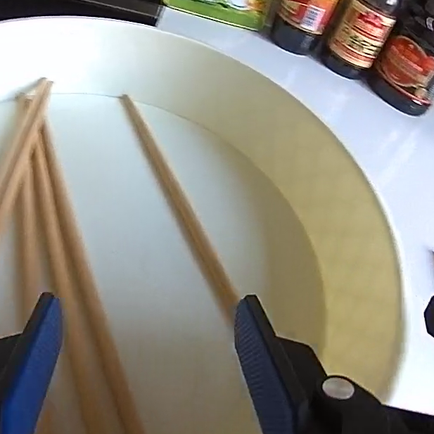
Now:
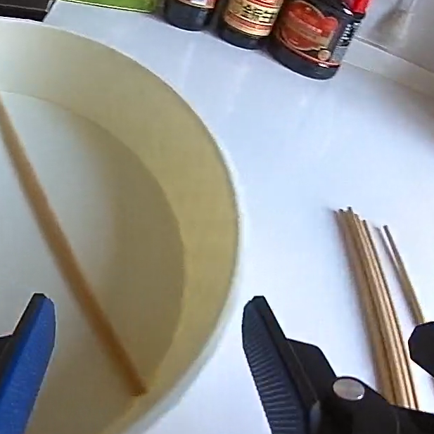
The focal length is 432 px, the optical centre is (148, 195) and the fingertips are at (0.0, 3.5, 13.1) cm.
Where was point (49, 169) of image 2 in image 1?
[194, 191]
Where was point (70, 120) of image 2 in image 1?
[208, 140]
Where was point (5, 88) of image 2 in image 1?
[141, 100]
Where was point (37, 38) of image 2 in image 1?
[176, 51]
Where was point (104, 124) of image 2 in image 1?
[242, 149]
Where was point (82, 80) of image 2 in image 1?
[225, 102]
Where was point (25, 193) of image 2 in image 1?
[174, 213]
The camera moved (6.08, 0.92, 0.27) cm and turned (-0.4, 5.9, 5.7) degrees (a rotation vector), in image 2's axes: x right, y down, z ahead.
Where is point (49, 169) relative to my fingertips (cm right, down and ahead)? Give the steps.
Match in image 1: (194, 191)
Lens distortion: small
Without the rotation = (194, 191) rotated by (0.4, -5.9, -5.7) degrees = (149, 186)
Shift in x = 149 - 49 = 100 px
Pixels from centre = 149 - 148 = 1 px
Depth = (focal length × move right - pixels from centre × move ahead) / shift = (432 × 6.08 - 1 × 0.27) / 100 = (2626.56 - 0.27) / 100 = 2626.29 / 100 = 26.3 cm
Right of the camera ≈ -6.2 cm
Down from the camera ≈ -1.6 cm
From the fingertips = (right, down, depth) - fingertips = (-6.2, -1.6, 26.3) - (0.0, 3.5, 13.1) = (-6.2, -5.1, 13.2) cm
Between the fingers? no
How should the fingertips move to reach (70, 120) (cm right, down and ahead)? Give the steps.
Match in image 1: (208, 140)
Lens distortion: small
Without the rotation = (208, 140) rotated by (0.4, -5.9, -5.7) degrees = (157, 134)
Shift in x = 157 - 70 = 87 px
Pixels from centre = 157 - 148 = 9 px
Depth = (focal length × move right - pixels from centre × move ahead) / shift = (432 × 6.08 - 9 × 0.27) / 87 = (2626.56 - 2.43) / 87 = 2624.13 / 87 = 30.2 cm
Right of the camera ≈ -5.6 cm
Down from the camera ≈ -5.3 cm
From the fingertips = (right, down, depth) - fingertips = (-5.6, -5.3, 30.2) - (0.0, 3.5, 13.1) = (-5.6, -8.8, 17.1) cm
Between the fingers? no
